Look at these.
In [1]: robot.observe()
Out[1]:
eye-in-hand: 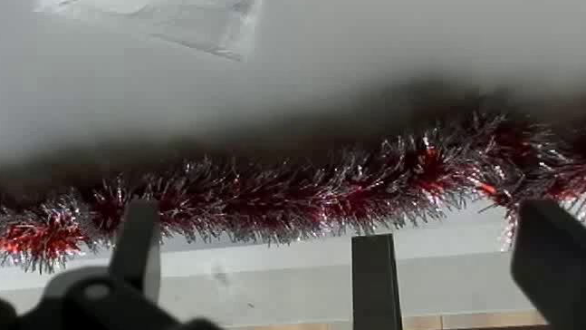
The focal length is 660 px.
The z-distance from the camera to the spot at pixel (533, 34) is 54 cm.
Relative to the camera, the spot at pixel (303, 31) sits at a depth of 54 cm.
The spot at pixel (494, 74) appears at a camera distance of 56 cm.
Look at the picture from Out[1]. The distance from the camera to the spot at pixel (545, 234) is 15 cm.
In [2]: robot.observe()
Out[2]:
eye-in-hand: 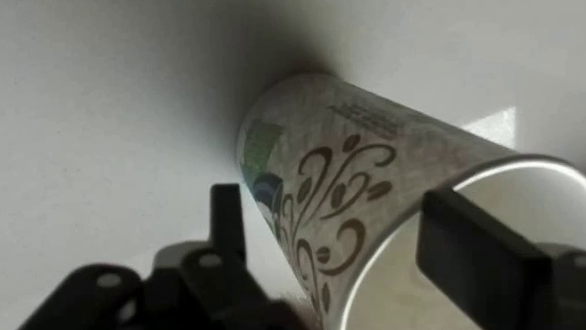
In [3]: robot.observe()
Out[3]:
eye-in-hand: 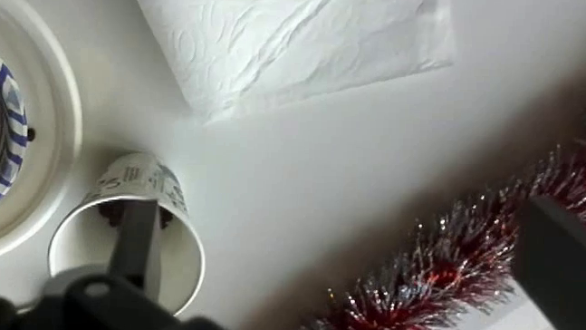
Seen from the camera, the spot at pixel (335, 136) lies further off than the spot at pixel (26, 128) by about 7 cm.
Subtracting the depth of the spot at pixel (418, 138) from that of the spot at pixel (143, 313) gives -40 cm.
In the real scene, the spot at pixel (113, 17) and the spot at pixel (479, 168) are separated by 29 cm, point to point.
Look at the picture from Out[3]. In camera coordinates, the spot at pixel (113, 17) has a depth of 44 cm.
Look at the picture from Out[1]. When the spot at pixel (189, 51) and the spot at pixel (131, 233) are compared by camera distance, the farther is the spot at pixel (189, 51).
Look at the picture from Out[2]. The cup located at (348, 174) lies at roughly 20 cm from the camera.
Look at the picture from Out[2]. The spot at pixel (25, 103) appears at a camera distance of 22 cm.
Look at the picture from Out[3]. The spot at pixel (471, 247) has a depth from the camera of 50 cm.
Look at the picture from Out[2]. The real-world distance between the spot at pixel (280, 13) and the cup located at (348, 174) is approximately 8 cm.
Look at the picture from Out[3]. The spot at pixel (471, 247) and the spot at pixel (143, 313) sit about 42 cm from each other.
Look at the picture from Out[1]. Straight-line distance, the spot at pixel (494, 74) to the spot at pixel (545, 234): 43 cm.
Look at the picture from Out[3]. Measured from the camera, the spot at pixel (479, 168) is 52 cm away.
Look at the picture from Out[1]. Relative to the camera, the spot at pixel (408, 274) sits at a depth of 71 cm.
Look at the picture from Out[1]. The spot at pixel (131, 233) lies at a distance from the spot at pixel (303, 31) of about 43 cm.
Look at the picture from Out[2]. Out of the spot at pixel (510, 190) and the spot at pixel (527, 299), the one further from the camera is the spot at pixel (510, 190).
